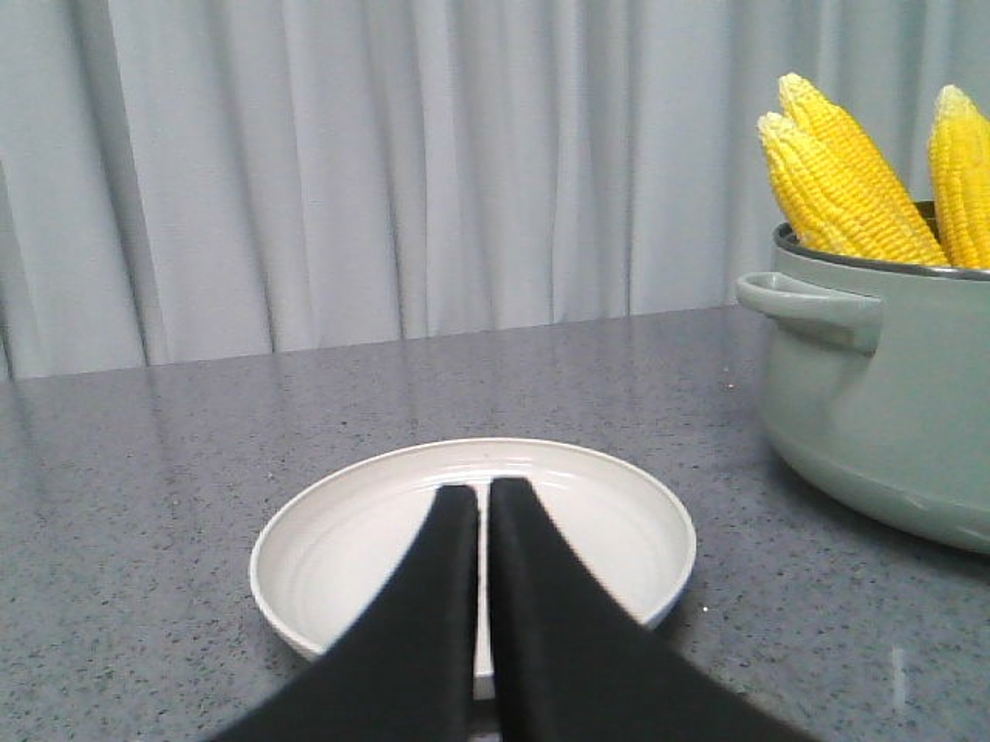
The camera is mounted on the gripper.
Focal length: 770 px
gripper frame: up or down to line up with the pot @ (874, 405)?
Down.
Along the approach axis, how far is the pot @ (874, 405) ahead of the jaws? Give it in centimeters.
About 20.1 centimeters.
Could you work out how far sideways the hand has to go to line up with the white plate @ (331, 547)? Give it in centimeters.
Left: 6.7 centimeters.
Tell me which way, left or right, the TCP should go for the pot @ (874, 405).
Right.
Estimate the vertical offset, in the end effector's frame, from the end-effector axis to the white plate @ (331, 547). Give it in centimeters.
Down: 16.0 centimeters.
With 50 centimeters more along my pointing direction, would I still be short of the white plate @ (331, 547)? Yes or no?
No.
